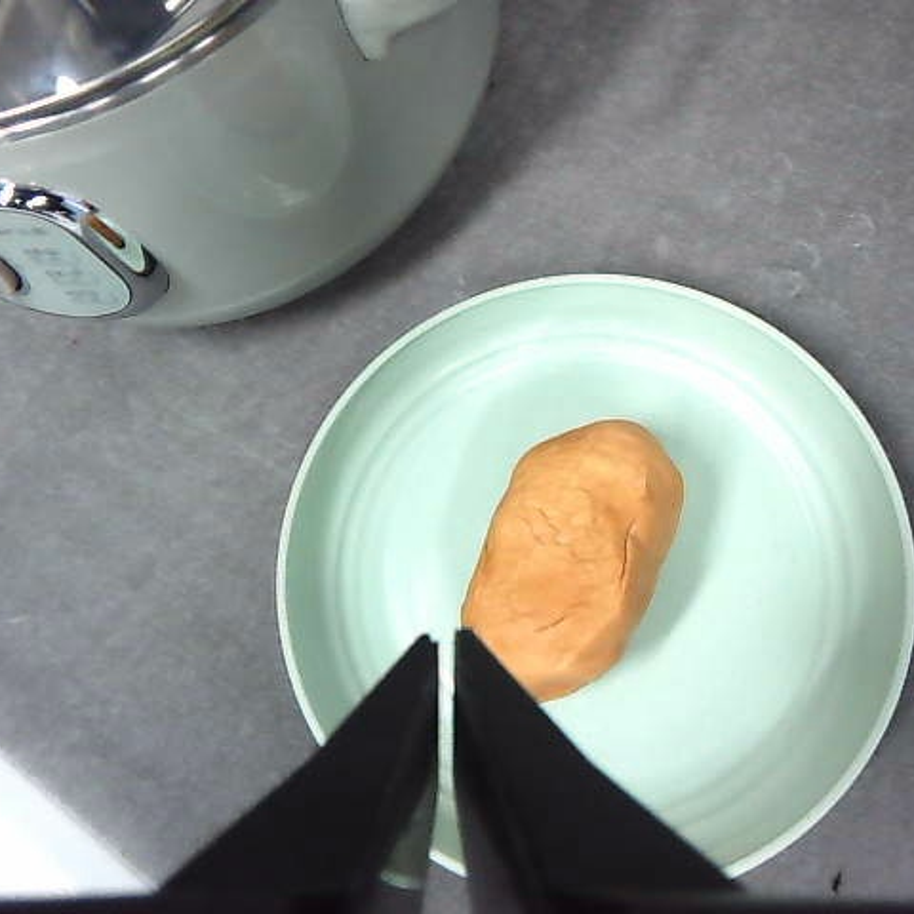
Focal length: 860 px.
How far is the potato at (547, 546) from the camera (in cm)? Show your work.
Physical size ≈ 5.1 cm
Endpoints: (490, 525), (654, 586)
Apparent size = sqrt((654 - 490)^2 + (586 - 525)^2) = 175 px
Distance from the camera = focal length * physical size / apparent size = 860 * 5.1 / 175 = 25.1 cm
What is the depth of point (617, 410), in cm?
30.8
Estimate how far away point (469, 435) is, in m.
0.318
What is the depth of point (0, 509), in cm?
36.1
